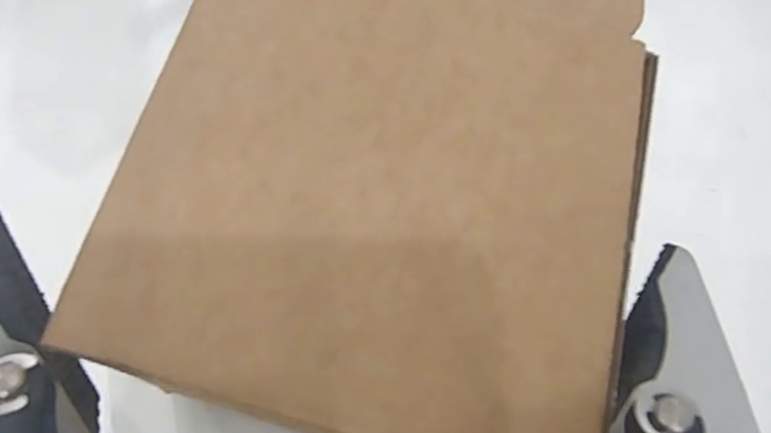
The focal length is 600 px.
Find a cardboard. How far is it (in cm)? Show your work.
Position in the image: (368, 216)
Endpoints: (141, 117), (631, 246)
Size in pixels = sqrt((631 - 141)**2 + (246 - 117)**2) = 507 px
Real size ~ 8.4 cm
Distance = focal length * real size / size in pixels = 600 * 8.4 / 507 = 9.9 cm
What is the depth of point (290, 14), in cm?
11.1
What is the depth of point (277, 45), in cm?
10.8
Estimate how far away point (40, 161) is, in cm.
18.1
